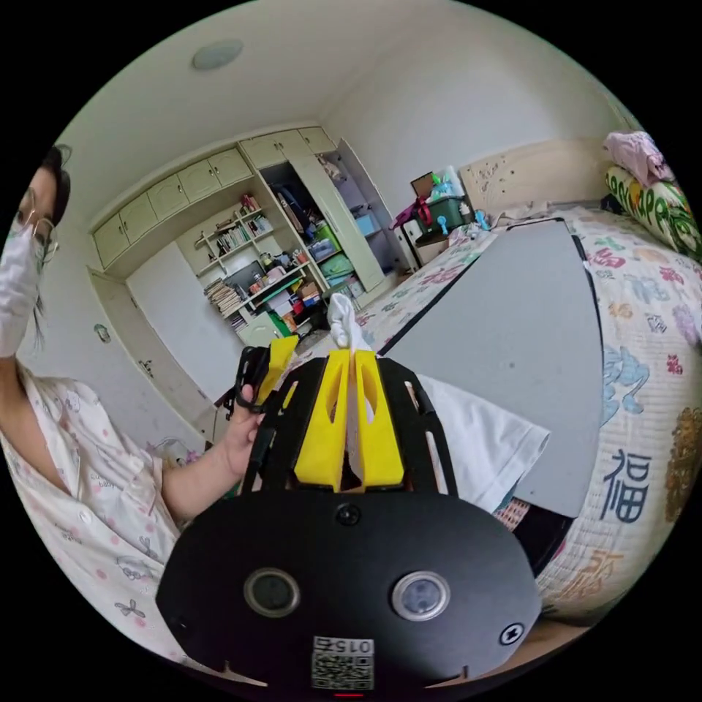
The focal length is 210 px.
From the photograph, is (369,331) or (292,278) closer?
(369,331)

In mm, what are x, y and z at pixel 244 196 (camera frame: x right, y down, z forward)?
(-2407, -3753, 3640)

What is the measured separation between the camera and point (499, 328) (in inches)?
24.29

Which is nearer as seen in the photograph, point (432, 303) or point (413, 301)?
point (432, 303)

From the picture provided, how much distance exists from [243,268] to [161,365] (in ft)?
8.522

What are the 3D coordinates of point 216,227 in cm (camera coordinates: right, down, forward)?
(-293.5, -290.9, 357.4)

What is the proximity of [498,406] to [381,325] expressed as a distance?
91.3 centimetres

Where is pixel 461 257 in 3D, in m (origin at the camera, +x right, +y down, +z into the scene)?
(1.105, -0.960, 1.693)

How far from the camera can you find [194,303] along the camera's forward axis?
12.005 ft

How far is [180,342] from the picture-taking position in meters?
3.598

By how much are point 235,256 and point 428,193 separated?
4341 mm

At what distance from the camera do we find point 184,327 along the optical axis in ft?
11.853

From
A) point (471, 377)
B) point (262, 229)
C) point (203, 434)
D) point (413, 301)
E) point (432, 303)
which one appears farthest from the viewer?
point (262, 229)

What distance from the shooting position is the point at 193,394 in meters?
3.483

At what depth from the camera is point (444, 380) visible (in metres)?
0.586

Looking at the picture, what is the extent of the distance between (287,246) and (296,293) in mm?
1154

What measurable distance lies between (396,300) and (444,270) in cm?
55.2

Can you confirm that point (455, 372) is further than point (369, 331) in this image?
No

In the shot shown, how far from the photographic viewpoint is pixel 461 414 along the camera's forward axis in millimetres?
461

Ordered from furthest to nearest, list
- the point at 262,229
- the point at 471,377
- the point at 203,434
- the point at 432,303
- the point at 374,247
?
the point at 374,247
the point at 262,229
the point at 203,434
the point at 432,303
the point at 471,377

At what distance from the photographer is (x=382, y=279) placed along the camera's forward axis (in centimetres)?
492.0

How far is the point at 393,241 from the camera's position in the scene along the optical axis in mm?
4594

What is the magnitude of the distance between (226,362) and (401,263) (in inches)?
188.40
